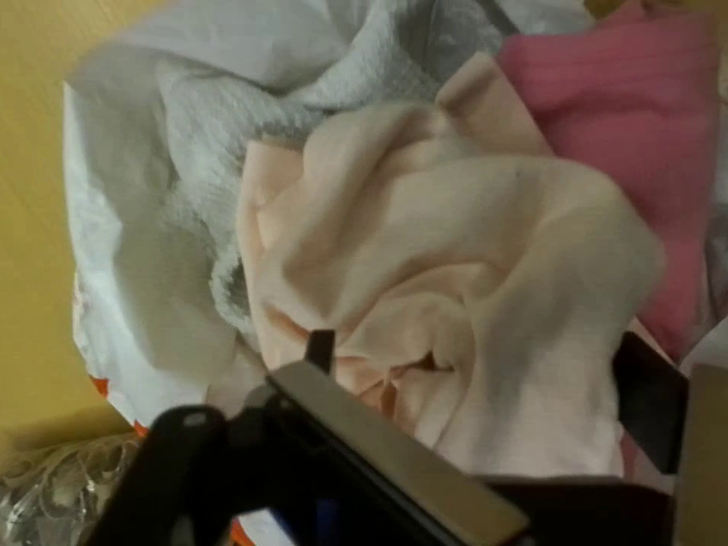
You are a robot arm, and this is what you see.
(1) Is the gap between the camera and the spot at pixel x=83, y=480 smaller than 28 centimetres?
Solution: No
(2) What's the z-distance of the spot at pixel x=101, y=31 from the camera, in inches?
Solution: Close to 11.3 inches.
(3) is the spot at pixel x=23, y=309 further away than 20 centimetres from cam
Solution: Yes
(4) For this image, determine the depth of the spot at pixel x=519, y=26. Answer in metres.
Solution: The depth is 0.203 metres.
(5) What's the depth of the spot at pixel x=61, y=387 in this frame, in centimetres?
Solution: 42.4 centimetres.
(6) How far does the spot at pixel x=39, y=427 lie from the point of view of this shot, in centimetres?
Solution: Looks like 45.4 centimetres.
